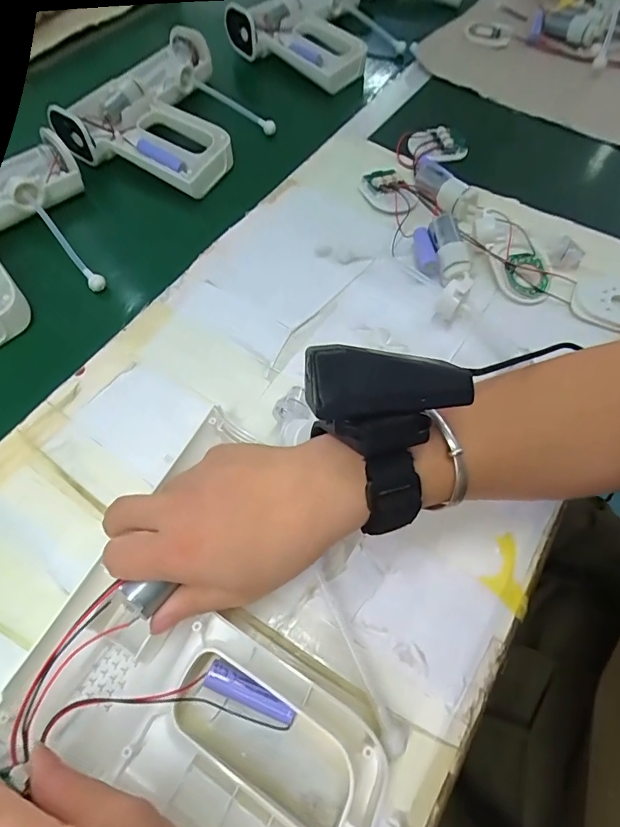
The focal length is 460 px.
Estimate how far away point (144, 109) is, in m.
0.491
